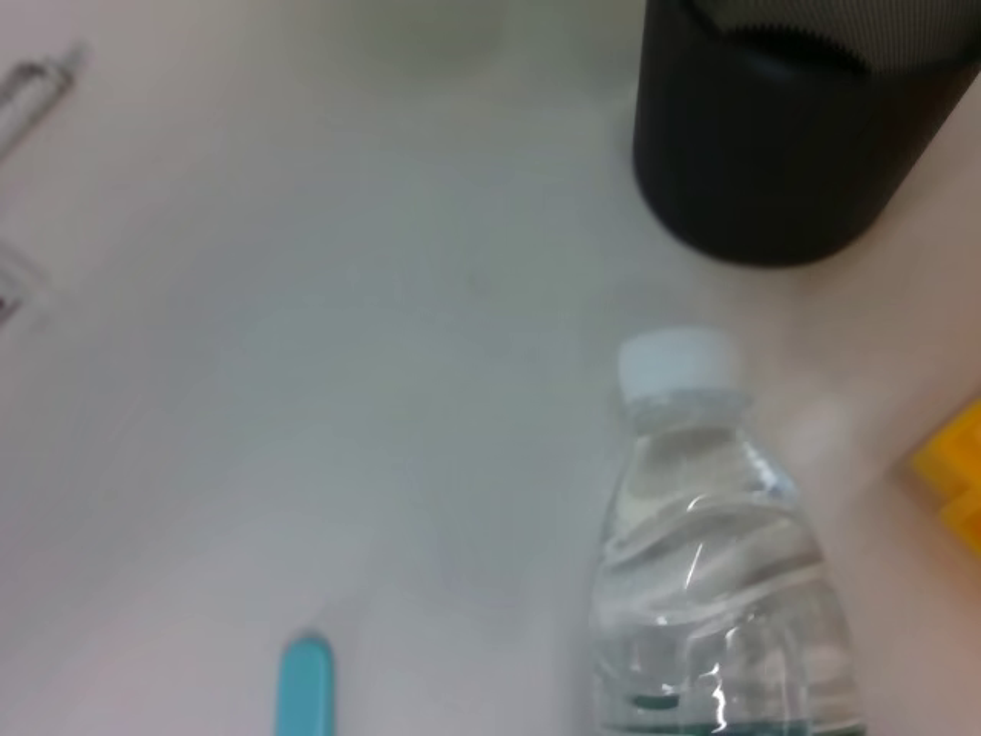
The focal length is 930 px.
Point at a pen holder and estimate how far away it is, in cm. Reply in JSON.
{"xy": [790, 124], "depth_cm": 20.5}
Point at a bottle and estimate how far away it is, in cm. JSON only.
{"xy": [713, 569], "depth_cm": 24.4}
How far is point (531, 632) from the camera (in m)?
0.254
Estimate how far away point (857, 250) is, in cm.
27.7
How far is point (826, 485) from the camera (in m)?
0.258
